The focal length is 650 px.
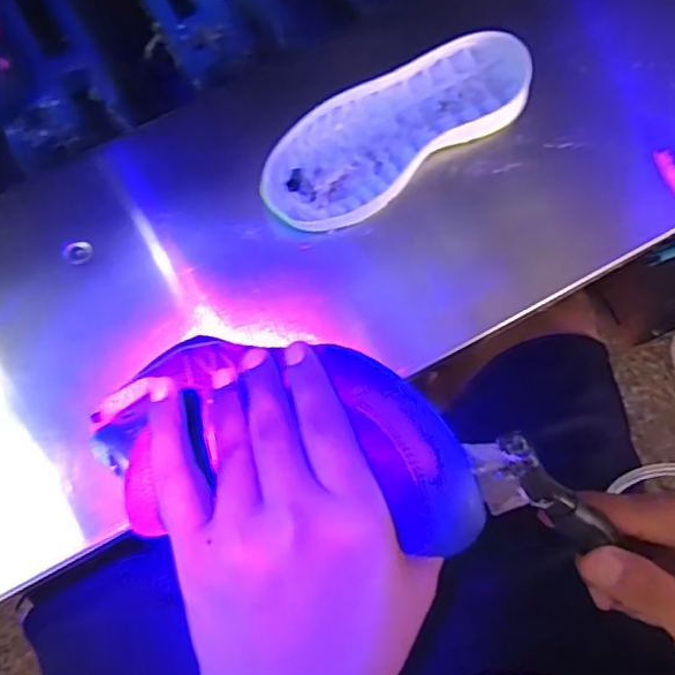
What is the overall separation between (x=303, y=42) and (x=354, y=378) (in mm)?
344

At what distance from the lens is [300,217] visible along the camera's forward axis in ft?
1.451

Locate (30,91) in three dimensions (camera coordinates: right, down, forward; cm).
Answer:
(-23.4, -18.6, 50.8)

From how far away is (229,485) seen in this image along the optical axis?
9.95 inches

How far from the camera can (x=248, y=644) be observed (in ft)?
0.747

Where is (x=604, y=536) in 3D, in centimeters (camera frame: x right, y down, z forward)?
(11.8, 8.9, 28.3)

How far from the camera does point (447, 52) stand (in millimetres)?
470

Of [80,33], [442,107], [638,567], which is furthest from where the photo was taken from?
[80,33]

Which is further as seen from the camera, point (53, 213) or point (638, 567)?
point (53, 213)

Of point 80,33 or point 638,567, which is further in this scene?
point 80,33

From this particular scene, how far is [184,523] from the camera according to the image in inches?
9.45

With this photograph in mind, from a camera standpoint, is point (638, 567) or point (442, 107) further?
point (442, 107)

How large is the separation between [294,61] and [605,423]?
1.358 feet

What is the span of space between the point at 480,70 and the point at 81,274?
36.2 cm

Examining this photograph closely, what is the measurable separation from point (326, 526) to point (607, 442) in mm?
442

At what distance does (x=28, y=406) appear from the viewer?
56.6 cm

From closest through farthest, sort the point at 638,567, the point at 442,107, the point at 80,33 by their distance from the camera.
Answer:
the point at 638,567 < the point at 442,107 < the point at 80,33

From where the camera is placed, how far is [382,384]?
272 mm

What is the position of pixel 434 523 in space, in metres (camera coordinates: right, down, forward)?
(0.038, 0.072, 0.246)

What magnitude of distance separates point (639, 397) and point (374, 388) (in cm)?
109.2

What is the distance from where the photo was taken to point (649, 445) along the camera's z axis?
1.217 m

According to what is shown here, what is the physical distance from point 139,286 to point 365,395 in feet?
1.336

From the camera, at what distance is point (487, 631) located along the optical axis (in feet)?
1.645
